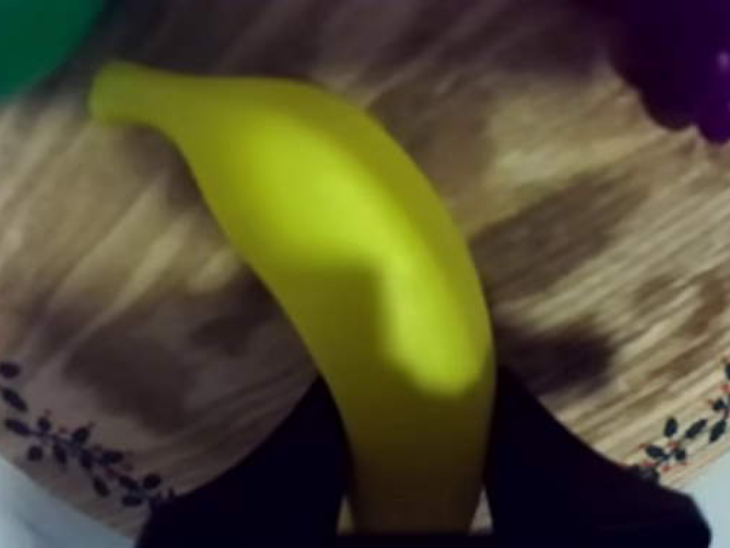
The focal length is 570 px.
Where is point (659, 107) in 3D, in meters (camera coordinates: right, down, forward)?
(0.070, -0.040, 0.117)

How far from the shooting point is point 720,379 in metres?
0.151

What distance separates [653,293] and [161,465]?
155 millimetres

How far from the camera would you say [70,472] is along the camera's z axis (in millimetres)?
156

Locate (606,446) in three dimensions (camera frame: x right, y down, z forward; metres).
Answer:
(0.076, 0.055, 0.161)

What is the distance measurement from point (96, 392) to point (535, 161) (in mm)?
136

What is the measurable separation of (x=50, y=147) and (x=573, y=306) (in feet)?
0.471

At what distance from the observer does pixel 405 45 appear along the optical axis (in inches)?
4.70

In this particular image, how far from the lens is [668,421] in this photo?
0.516 ft

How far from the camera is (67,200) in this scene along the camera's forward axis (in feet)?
0.419

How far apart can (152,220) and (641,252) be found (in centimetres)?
12.9

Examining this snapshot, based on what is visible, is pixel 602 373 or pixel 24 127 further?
pixel 602 373

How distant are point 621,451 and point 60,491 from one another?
0.185 m

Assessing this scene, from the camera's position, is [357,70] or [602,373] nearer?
[357,70]

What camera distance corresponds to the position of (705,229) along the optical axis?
13.7 centimetres

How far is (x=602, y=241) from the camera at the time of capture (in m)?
0.140

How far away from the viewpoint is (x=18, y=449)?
151 millimetres

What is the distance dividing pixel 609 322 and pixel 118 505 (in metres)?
0.164

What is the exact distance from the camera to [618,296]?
0.146 m

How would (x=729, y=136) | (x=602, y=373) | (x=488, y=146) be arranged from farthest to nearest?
1. (x=602, y=373)
2. (x=488, y=146)
3. (x=729, y=136)

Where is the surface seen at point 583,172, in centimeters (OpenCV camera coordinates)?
(5.5, -2.6, 13.3)

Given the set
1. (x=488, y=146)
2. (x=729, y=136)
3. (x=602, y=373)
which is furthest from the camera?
(x=602, y=373)
